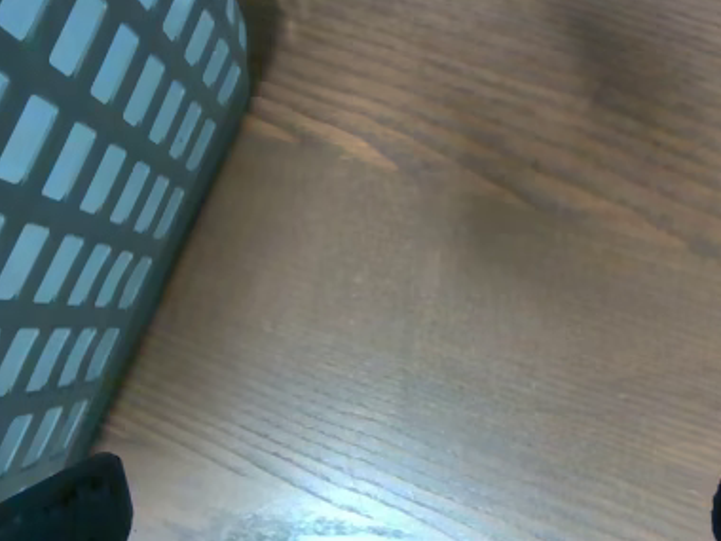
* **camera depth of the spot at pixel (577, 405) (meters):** 0.312
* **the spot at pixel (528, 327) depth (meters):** 0.321
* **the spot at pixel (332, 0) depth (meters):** 0.362
